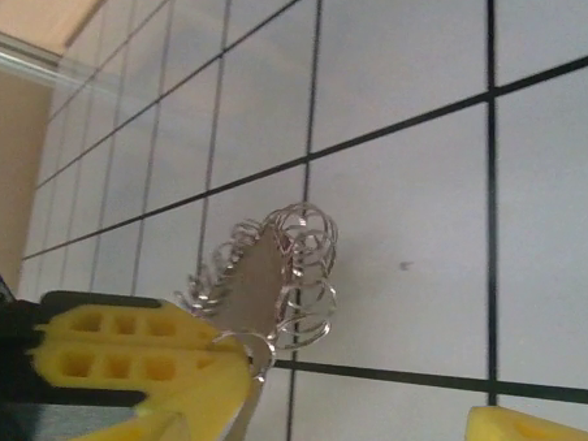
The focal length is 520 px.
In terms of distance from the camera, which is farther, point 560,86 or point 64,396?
point 560,86

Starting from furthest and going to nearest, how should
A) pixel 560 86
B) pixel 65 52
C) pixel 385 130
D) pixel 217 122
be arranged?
pixel 65 52, pixel 217 122, pixel 385 130, pixel 560 86

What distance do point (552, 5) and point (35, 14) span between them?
0.733m

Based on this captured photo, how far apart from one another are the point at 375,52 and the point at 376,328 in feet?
0.405

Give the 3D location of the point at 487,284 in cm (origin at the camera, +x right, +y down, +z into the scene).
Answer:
(6.4, 2.1, 16.6)

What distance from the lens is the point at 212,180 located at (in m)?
0.331

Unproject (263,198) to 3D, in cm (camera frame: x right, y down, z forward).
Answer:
(-1.6, -1.2, 28.1)

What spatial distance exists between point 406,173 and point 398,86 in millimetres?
40

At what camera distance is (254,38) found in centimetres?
32.6

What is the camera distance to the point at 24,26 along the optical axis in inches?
29.60

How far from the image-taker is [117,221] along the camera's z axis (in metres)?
0.455

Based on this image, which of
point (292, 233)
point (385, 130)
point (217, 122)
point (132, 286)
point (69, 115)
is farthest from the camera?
point (69, 115)

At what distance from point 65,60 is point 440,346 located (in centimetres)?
73.6

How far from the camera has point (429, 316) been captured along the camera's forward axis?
0.181 metres

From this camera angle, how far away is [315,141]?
0.839 feet

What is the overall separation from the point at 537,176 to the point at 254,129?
0.179m

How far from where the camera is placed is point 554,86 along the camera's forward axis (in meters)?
0.163

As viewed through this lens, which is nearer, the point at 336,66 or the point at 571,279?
the point at 571,279

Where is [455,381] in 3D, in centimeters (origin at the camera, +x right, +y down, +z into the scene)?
(5.4, 5.4, 16.7)

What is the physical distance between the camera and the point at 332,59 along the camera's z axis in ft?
0.847

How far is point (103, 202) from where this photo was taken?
494 millimetres

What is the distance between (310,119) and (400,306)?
11.4 cm

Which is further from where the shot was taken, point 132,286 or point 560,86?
point 132,286
